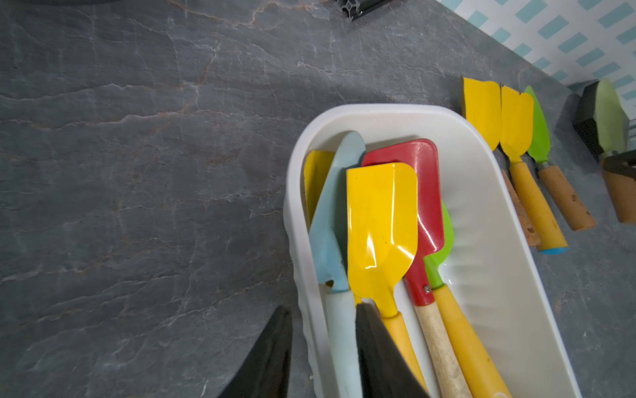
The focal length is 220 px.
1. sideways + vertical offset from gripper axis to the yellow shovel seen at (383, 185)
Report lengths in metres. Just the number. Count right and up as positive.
(+0.043, +0.025)
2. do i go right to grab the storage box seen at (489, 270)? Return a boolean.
true
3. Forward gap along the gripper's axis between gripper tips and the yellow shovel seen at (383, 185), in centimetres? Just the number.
7.5
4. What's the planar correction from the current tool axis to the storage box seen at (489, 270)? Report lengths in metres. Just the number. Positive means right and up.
(+0.141, -0.048)
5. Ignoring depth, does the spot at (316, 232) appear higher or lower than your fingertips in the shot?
higher
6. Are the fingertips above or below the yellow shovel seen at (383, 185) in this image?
below
